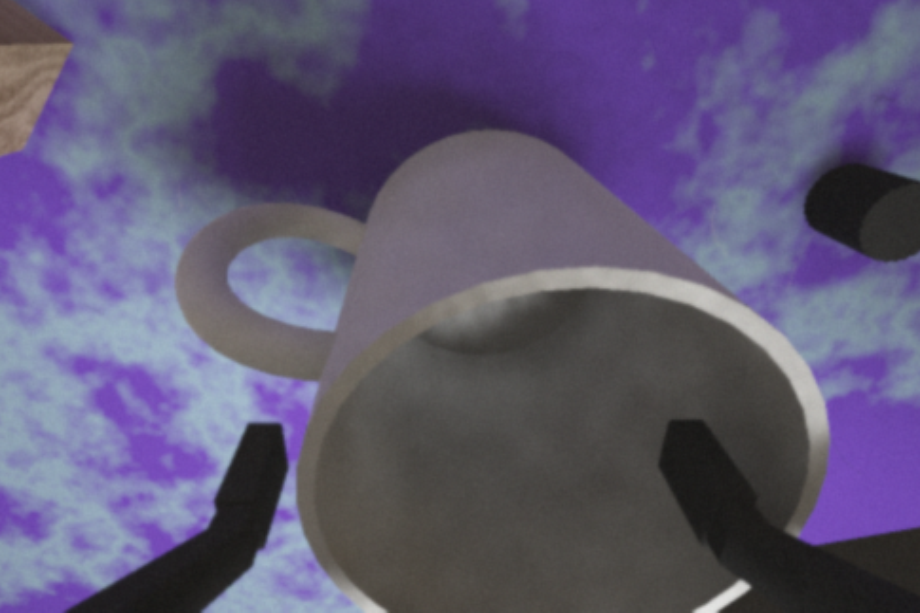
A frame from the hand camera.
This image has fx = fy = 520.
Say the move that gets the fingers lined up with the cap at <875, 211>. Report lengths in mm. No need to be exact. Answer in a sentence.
The offset is 123 mm right and 29 mm up.
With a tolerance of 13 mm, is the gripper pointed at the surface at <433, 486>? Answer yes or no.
No.
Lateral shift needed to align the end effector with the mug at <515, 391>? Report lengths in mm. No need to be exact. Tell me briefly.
Probably 21 mm right.
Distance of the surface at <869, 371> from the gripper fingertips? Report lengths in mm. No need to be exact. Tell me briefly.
About 195 mm straight-line.
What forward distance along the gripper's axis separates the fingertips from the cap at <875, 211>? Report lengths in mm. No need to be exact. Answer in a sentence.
The cap at <875, 211> is 64 mm ahead.
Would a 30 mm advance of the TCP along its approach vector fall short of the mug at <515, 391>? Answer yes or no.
Yes.
